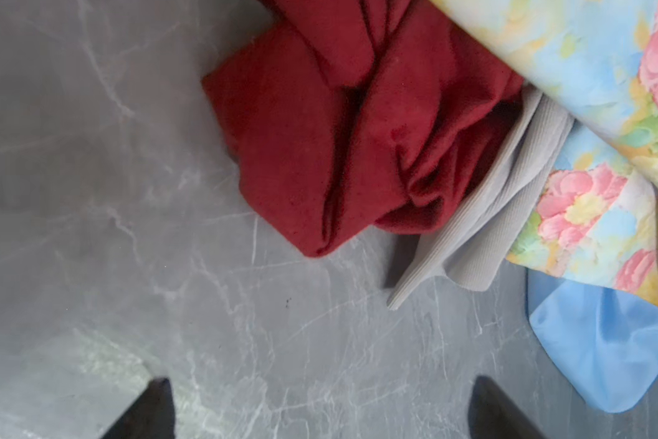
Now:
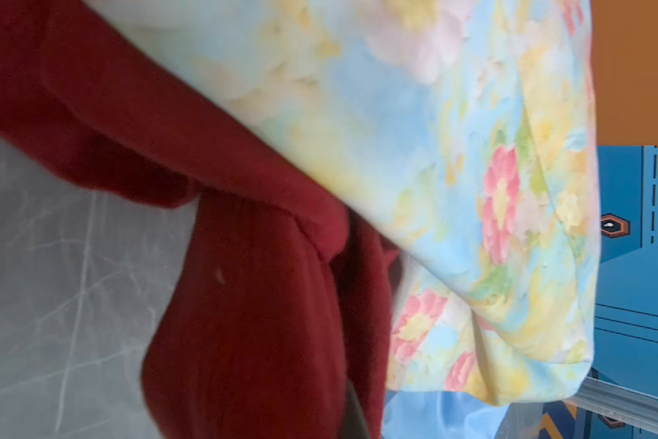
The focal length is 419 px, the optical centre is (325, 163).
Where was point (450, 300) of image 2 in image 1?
[629, 181]
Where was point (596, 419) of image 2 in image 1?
out of view
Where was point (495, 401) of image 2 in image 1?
out of view
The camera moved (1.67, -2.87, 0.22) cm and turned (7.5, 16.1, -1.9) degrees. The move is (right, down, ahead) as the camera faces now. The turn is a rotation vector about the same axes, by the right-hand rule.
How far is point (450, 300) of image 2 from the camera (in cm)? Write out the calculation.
Match in image 1: (629, 181)
Lens distortion: small, but non-square pixels can throw off triangulation
Depth ≈ 22.6 cm
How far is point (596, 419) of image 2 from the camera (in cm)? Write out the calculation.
Match in image 1: out of view, so can't triangulate
Depth ≈ 80.8 cm
